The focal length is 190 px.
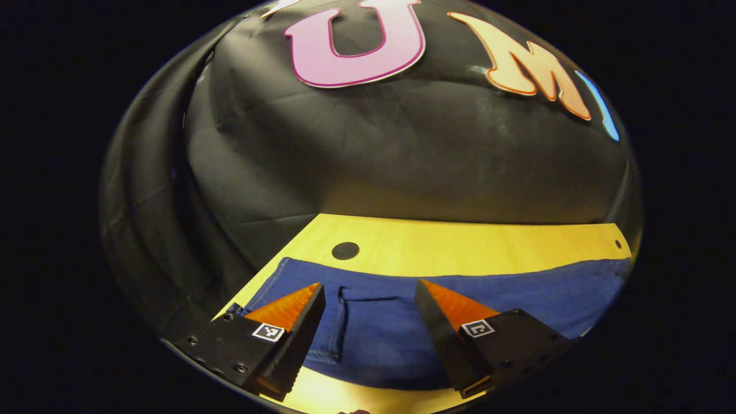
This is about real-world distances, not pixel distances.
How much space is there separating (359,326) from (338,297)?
0.190ft

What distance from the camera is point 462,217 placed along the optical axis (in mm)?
369

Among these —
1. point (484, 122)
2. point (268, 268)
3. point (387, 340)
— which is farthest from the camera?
point (268, 268)

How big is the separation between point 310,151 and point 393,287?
0.34 m

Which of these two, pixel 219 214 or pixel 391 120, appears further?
pixel 219 214

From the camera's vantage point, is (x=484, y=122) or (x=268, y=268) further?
(x=268, y=268)

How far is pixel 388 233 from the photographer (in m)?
0.39

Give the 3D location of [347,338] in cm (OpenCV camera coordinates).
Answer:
(-2.6, 18.2, 17.8)

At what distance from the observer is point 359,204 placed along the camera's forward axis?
0.43 m

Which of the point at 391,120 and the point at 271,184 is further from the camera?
the point at 271,184

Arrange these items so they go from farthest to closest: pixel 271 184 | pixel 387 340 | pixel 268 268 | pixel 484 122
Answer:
pixel 271 184 → pixel 268 268 → pixel 484 122 → pixel 387 340

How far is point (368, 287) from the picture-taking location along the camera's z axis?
24.7cm

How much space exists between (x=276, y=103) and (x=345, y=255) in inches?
16.04

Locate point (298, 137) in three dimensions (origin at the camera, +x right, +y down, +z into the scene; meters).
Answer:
(-0.152, -0.182, 0.355)

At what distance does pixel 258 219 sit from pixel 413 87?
556mm

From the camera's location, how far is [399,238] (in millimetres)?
368

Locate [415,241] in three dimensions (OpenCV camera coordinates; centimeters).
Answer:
(9.5, 6.9, 35.3)

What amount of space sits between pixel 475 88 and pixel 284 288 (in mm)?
502

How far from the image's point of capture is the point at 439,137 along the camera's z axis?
283mm

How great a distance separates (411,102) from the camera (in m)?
0.26

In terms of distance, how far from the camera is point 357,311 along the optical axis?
21.8 cm

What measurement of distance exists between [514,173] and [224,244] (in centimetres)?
87.1

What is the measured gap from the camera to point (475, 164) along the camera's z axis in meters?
0.29
